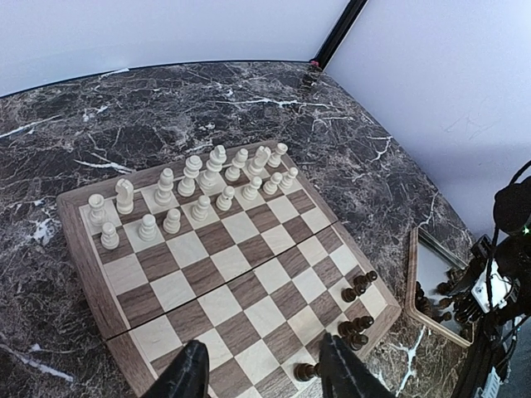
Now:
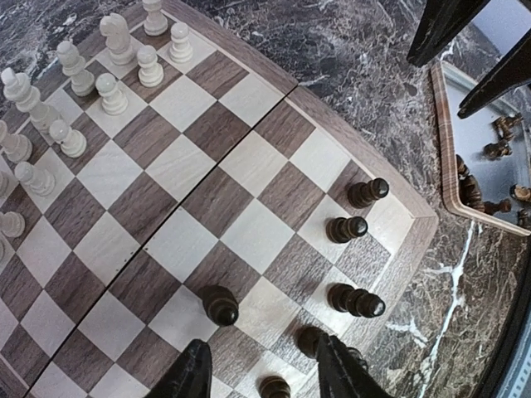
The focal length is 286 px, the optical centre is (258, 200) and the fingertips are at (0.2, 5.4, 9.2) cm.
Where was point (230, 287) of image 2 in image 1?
[292, 304]
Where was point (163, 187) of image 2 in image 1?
[268, 245]
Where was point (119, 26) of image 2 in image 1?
[267, 155]
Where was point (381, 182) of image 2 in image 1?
[373, 272]
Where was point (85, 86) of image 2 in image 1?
[236, 176]
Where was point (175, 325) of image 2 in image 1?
[259, 315]
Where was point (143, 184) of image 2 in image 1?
[259, 240]
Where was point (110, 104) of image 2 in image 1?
[250, 192]
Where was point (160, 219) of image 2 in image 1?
[264, 259]
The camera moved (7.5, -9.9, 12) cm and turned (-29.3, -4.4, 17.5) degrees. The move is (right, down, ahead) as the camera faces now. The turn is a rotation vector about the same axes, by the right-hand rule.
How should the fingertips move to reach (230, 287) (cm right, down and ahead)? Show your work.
Same point in image 1: (292, 304)
Lens distortion: small
Without the rotation = (292, 304) rotated by (29.3, 4.4, -17.5) degrees = (320, 138)
Disparity in y = 138 - 287 = -149 px
Pixels from centre = 138 - 200 = -62 px
Depth = (focal length × move down - pixels from centre × move ahead) / disparity = (286 × (-9.9) - (-62) × 12) / (-149) = (-2831.4 - (-744)) / (-149) = -2087.4 / (-149) = 14.0 cm
Right of the camera = (x - centre x) × depth / focal length = (230 - 258) × 14.0 / 286 = -1.4 cm
Down from the camera = (y - centre y) × depth / focal length = (287 - 200) × 14.0 / 286 = 4.3 cm
Offset = (right, down, depth) - fingertips = (-1.4, 4.3, 14.0) - (0.2, 5.4, 9.2) = (-1.6, -1.1, 4.8) cm
Between the fingers? no
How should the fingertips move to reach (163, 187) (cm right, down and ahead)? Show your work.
Same point in image 1: (268, 245)
Lens distortion: small
Without the rotation = (268, 245) rotated by (29.3, 4.4, -17.5) degrees = (282, 87)
Disparity in x = 282 - 163 = 119 px
Pixels from centre = 282 - 258 = 24 px
Depth = (focal length × move right - pixels from centre × move ahead) / disparity = (286 × 7.5 - 24 × 12) / 119 = (2145 - 288) / 119 = 1857 / 119 = 15.6 cm
Right of the camera ≈ -5.4 cm
Down from the camera ≈ -0.7 cm
Offset = (right, down, depth) - fingertips = (-5.4, -0.7, 15.6) - (0.2, 5.4, 9.2) = (-5.6, -6.1, 6.4) cm
Between the fingers? no
